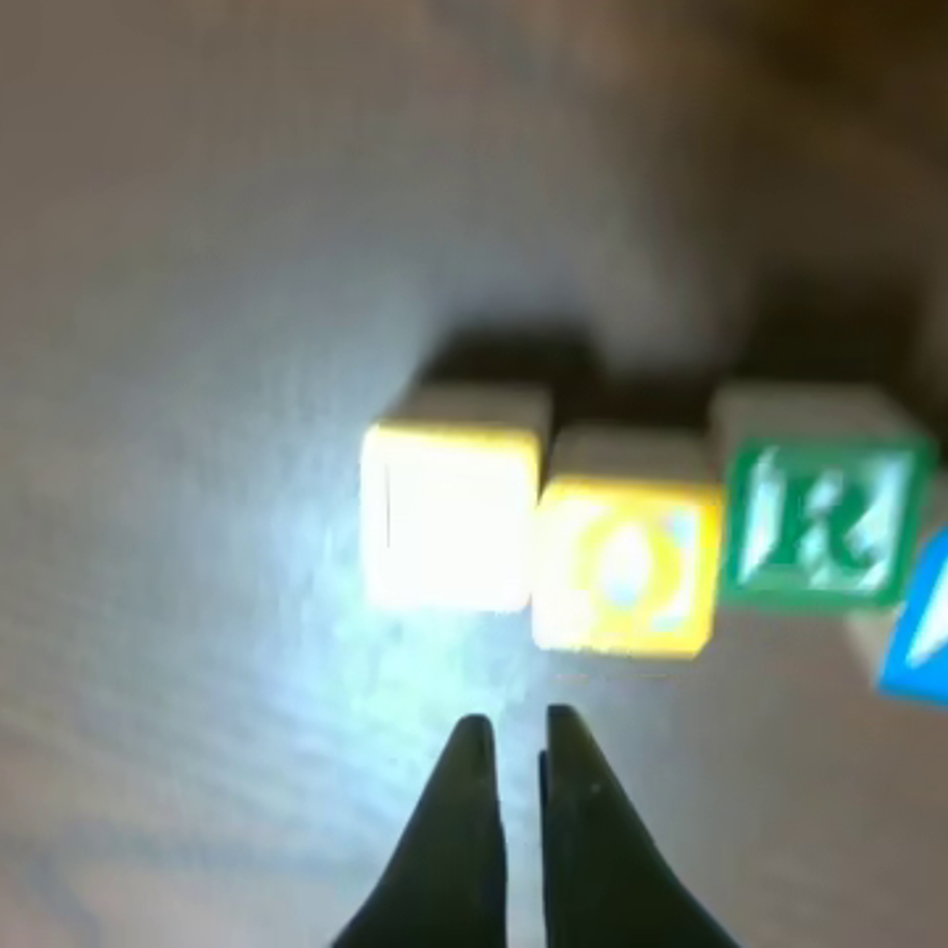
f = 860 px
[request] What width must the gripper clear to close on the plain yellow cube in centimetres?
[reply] approximately 2.9 cm
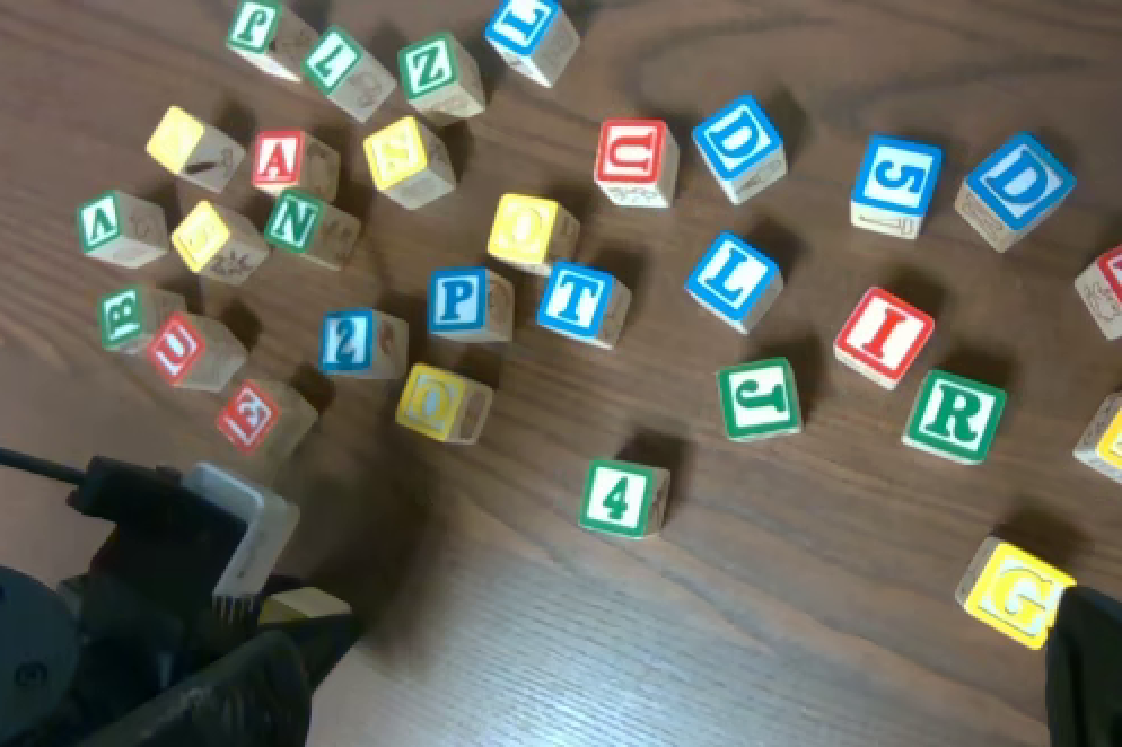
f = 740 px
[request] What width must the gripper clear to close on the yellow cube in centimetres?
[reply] approximately 4.1 cm
